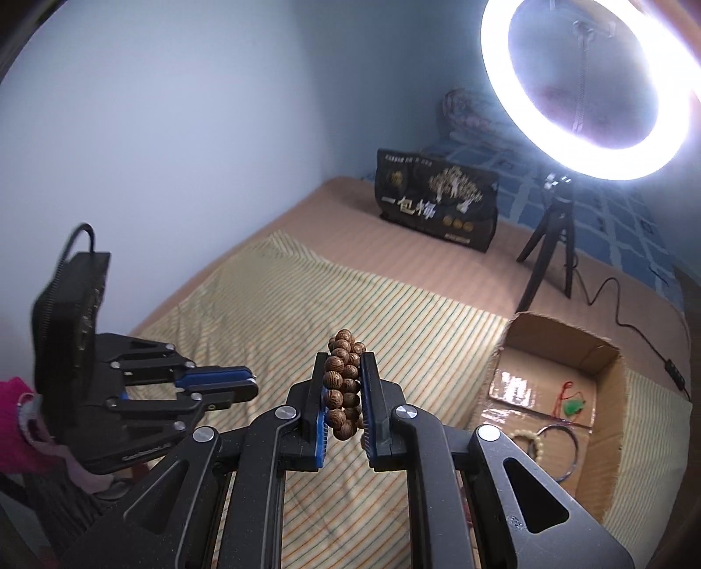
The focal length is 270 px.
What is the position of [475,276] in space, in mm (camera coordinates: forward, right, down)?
(393, 206, -23)

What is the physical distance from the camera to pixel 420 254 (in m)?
0.45

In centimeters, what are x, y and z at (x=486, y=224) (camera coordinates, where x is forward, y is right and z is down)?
(38.8, 23.2, -10.9)

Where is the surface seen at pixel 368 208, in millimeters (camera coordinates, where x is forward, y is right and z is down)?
(582, 53, -184)

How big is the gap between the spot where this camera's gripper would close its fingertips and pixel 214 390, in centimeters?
10.0

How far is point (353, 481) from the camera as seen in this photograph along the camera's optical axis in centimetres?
22.1

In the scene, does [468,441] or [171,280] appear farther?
[171,280]

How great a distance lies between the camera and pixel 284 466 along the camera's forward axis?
6.6 cm

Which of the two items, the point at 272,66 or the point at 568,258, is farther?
the point at 272,66

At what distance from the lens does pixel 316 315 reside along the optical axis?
15.15 inches

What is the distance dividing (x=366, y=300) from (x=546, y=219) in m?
0.29

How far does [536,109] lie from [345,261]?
14.89 inches

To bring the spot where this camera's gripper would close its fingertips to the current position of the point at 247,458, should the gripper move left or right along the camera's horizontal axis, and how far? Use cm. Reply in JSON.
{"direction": "left", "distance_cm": 2.6}

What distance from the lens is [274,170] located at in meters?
0.56

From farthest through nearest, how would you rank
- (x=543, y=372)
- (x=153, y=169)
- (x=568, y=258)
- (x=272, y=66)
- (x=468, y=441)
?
(x=272, y=66)
(x=153, y=169)
(x=568, y=258)
(x=543, y=372)
(x=468, y=441)

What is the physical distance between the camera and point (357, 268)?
1.467 feet

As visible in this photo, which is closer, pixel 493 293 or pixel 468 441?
pixel 468 441

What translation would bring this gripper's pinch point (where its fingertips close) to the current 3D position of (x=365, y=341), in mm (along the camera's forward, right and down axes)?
(214, 25, 29)

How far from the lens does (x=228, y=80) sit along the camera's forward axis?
376 millimetres

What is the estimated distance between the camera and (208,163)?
444 millimetres

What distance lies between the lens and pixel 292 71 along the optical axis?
457mm

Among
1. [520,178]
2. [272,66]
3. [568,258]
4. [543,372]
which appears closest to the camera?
[543,372]

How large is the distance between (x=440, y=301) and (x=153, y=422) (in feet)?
1.18

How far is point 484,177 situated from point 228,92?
1.652ft

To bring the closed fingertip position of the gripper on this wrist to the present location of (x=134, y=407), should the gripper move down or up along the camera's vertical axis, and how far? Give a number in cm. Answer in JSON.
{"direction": "down", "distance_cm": 3.3}

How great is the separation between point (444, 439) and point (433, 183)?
1.439 ft

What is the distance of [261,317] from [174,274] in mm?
256
